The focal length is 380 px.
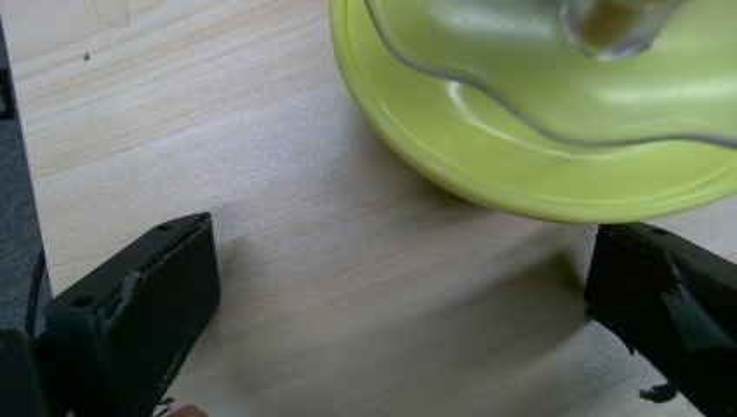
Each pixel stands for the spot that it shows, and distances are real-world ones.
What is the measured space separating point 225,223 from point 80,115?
54mm

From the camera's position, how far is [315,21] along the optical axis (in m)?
0.11

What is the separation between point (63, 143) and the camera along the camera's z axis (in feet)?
0.35

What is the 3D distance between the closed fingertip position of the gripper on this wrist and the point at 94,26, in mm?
112

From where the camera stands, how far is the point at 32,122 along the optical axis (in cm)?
10.8

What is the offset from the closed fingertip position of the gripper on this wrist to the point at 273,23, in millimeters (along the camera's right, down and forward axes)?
(-38, -64, 1)

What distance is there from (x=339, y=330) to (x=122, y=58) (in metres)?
0.10

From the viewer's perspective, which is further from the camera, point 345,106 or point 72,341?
point 345,106

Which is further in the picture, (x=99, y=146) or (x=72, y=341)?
(x=99, y=146)

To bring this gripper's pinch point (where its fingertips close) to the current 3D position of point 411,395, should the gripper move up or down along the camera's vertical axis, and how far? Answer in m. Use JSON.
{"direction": "down", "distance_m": 0.039}

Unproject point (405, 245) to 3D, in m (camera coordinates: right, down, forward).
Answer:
(0.010, 0.010, 0.101)

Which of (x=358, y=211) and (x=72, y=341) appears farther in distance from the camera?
(x=358, y=211)

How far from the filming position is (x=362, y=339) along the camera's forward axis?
0.10 meters

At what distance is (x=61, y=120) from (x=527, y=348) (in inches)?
5.65

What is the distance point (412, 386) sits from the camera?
9.4 centimetres

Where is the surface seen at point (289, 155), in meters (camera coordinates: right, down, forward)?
(-0.022, -0.015, 0.106)

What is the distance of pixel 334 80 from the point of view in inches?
4.35

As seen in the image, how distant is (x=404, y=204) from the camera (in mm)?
103

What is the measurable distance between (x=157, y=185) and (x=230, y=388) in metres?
0.06

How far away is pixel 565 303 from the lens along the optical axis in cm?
9.8

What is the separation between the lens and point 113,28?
4.48 inches

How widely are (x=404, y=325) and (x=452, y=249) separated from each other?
24 mm

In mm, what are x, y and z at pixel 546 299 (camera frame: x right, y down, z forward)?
(47, 24, 99)

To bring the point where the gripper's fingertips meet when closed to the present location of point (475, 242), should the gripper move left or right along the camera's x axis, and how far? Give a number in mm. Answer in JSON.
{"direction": "right", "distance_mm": 19}
